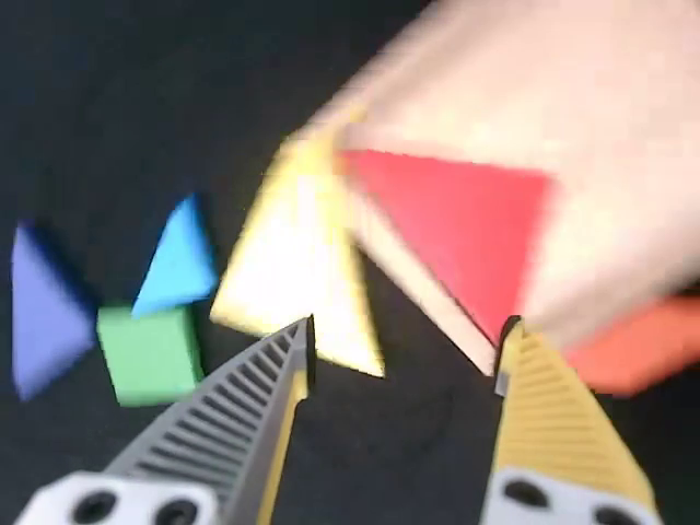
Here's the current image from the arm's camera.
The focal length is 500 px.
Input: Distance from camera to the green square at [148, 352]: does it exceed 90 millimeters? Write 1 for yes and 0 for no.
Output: 1
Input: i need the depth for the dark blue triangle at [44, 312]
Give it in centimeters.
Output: 19.1
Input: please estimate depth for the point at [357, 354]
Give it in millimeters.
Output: 187
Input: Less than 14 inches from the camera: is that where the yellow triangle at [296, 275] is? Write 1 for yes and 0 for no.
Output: 1
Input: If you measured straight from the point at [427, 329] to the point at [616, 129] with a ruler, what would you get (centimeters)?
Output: 9.1
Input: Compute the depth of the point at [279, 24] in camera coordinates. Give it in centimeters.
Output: 15.9
